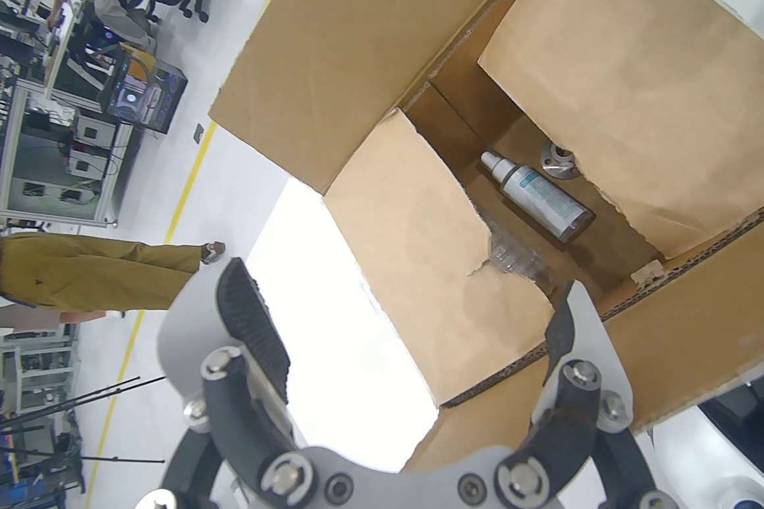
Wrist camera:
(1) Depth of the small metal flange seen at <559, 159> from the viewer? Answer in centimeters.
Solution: 34 cm
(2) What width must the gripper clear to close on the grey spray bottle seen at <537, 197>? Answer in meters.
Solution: 0.04 m
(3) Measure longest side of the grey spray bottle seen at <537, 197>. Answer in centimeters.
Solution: 14 cm
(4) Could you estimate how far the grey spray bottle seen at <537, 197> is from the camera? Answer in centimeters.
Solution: 33 cm
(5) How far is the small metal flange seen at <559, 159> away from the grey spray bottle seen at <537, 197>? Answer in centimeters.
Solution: 5 cm
